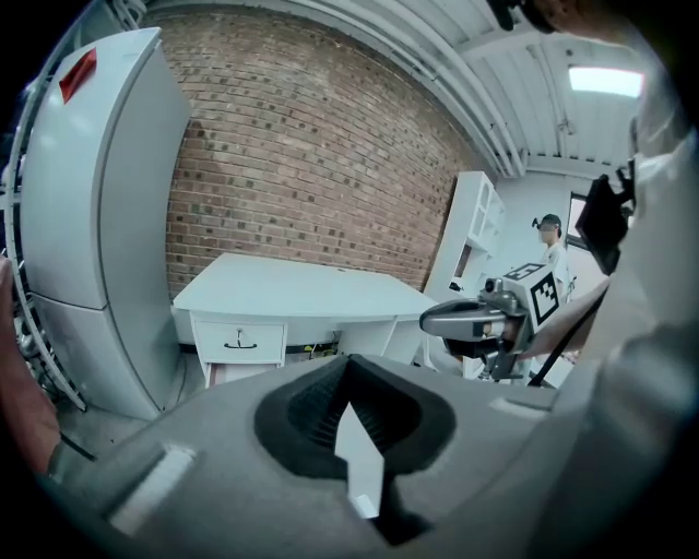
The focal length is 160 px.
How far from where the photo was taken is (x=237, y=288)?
50.4 centimetres

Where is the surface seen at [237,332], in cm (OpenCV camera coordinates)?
(-37.9, 18.9, 47.5)

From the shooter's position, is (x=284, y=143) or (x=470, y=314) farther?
(x=284, y=143)

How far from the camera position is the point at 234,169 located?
2.244 ft

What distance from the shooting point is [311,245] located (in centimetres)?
103.6

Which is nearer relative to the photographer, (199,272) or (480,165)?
(199,272)

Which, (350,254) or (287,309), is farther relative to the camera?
(350,254)

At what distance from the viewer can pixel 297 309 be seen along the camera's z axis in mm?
499

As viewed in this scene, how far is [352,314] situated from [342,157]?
95.3cm

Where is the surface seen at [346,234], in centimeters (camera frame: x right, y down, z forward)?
(-2.5, -29.2, 111.7)

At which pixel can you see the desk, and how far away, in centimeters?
[294,289], 62.9 centimeters

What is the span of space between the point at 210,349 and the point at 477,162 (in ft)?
9.464

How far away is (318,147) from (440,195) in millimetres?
1210

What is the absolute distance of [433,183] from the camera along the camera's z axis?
130.4 cm

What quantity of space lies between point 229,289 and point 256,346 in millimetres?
219

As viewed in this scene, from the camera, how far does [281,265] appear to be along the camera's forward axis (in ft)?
2.848

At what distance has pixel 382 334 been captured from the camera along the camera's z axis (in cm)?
84.6

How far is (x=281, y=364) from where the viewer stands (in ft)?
1.955
